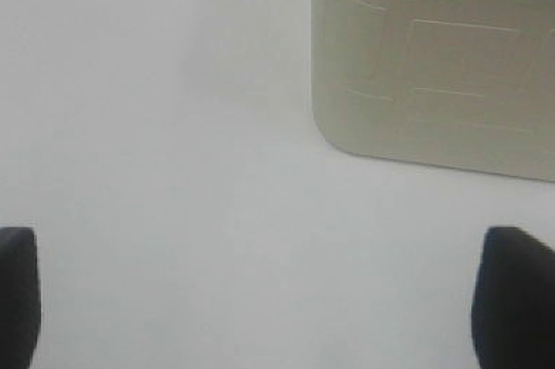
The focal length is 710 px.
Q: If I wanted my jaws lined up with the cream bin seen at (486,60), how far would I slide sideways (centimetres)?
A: right: 11 centimetres
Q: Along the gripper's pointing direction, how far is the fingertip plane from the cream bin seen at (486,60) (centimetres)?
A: around 21 centimetres
